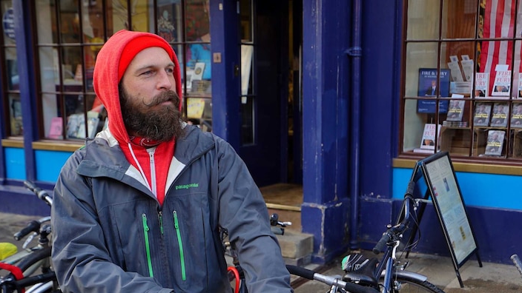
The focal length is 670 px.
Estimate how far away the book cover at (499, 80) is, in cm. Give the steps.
Endpoints: (503, 64), (500, 96)
Actual size ≈ 31.0 cm
Size in pixels = sqrt((503 - 500)^2 + (96 - 64)^2) = 32 px
Distance from the camera = focal length * actual size / size in pixels = 670 * 31.0 / 32 = 649.1 cm
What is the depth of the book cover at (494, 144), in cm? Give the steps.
Endpoints: (497, 130), (492, 156)
Actual size ≈ 25.6 cm
Size in pixels = sqrt((497 - 492)^2 + (156 - 130)^2) = 26 px
Distance from the camera = focal length * actual size / size in pixels = 670 * 25.6 / 26 = 659.7 cm
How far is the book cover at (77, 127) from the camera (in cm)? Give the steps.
Endpoints: (76, 113), (76, 138)
Actual size ≈ 32.4 cm
Size in pixels = 138 - 113 = 25 px
Distance from the camera = focal length * actual size / size in pixels = 670 * 32.4 / 25 = 868.3 cm
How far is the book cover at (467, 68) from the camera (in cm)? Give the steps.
Endpoints: (466, 54), (468, 81)
Actual size ≈ 26.0 cm
Size in pixels = sqrt((468 - 466)^2 + (81 - 54)^2) = 27 px
Distance from the camera = focal length * actual size / size in pixels = 670 * 26.0 / 27 = 645.2 cm
